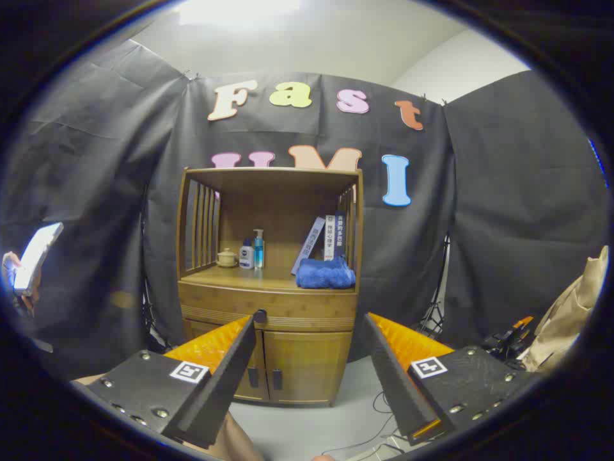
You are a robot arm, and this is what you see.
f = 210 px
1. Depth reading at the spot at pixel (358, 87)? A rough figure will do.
The depth of the spot at pixel (358, 87) is 98 cm.
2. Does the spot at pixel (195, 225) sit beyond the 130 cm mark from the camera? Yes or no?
no
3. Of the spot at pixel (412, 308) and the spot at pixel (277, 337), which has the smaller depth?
Of the spot at pixel (412, 308) and the spot at pixel (277, 337), the lower depth value goes to the spot at pixel (277, 337).
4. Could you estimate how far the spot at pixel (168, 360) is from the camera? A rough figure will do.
As far as I can tell, the spot at pixel (168, 360) is 6 cm from the camera.
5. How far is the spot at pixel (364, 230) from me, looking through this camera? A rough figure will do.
The distance from the camera to the spot at pixel (364, 230) is 95 cm.
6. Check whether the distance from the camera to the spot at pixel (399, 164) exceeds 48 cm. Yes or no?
yes
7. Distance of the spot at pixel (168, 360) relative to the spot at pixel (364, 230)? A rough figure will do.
Measured point to point, the spot at pixel (364, 230) and the spot at pixel (168, 360) are 96 cm apart.
